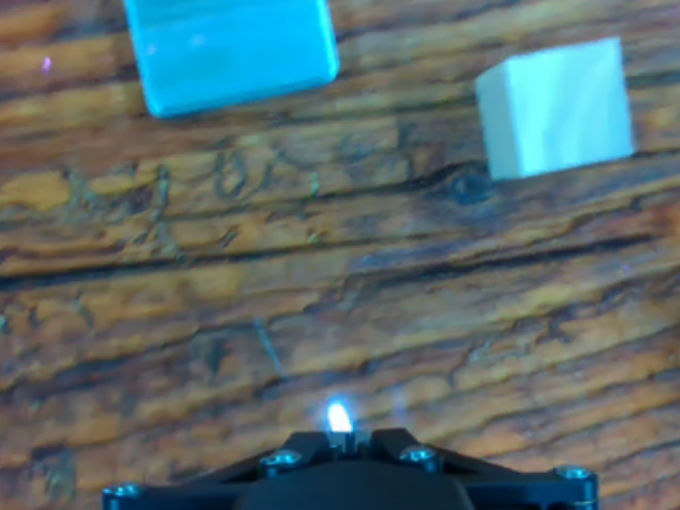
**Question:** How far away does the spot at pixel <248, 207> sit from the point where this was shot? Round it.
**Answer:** Somewhere near 0.44 metres.

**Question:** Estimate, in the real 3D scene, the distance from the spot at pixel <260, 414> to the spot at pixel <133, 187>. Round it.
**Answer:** Close to 0.15 metres.

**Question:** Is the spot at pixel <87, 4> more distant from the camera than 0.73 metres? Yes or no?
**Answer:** No

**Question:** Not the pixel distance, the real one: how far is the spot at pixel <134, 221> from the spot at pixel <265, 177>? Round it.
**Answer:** Looks like 0.08 metres.

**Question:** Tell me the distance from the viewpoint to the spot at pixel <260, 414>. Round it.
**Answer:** Approximately 0.45 metres.

